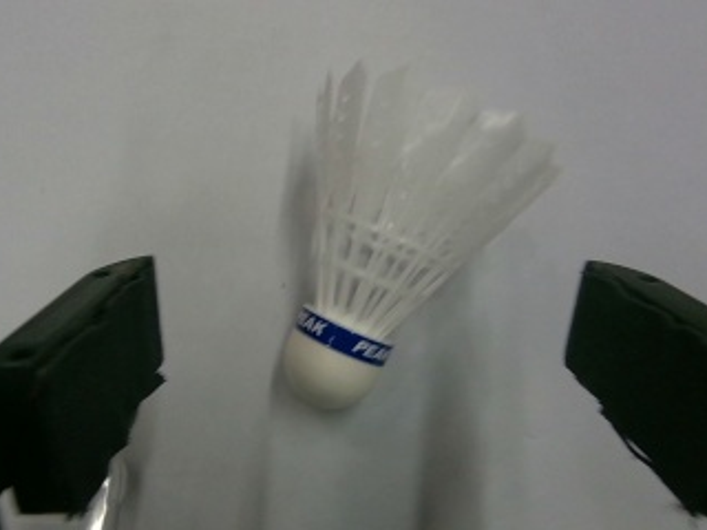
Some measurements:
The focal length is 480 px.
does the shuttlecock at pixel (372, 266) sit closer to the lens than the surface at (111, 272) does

No

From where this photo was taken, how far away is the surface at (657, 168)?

In camera coordinates, the surface at (657, 168) has a depth of 16.3 cm.

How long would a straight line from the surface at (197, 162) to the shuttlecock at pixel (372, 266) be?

The direct distance between the surface at (197, 162) and the shuttlecock at pixel (372, 266) works out to 8.2 cm.

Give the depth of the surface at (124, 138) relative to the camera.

The surface at (124, 138) lies at roughly 16.2 cm from the camera.

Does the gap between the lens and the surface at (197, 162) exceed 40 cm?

No

